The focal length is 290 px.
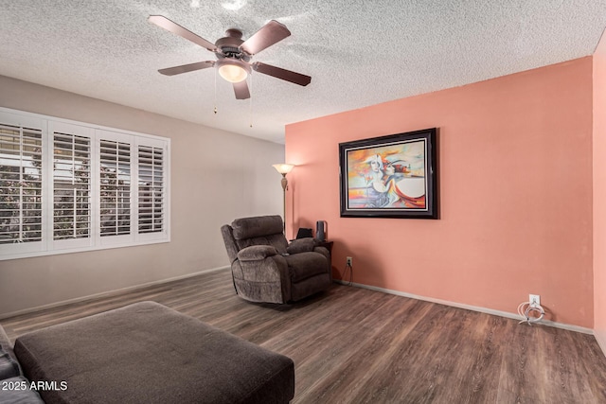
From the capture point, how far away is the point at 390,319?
2.90 m

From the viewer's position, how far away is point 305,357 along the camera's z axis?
7.20 feet

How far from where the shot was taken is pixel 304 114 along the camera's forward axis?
434 cm

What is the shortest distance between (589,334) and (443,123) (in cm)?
239

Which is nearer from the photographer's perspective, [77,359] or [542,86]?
[77,359]

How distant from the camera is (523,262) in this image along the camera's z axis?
286 centimetres

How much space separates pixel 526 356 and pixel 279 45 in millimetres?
3148

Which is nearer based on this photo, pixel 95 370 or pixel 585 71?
pixel 95 370

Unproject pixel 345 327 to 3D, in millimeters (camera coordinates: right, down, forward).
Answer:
(394, 1177, 2697)

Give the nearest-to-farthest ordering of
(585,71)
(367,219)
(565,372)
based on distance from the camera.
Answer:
1. (565,372)
2. (585,71)
3. (367,219)

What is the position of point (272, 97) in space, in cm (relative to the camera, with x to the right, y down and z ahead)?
(-39, -132, 365)

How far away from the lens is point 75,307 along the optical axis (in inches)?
130

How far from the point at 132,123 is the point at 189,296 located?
2.50 m

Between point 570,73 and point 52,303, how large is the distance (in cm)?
584

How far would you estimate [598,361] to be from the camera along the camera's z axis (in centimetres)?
211

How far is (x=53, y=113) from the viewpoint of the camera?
10.9 feet

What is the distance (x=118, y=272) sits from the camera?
3848 millimetres

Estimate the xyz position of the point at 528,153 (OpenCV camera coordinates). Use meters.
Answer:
(2.22, -0.47, 2.84)

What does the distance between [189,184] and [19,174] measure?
2.01 m

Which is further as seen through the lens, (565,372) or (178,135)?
(178,135)

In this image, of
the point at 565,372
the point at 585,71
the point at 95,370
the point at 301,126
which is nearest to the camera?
the point at 95,370

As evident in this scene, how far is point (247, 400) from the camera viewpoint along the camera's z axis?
1133mm

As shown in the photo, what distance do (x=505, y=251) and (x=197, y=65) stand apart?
3.35 meters
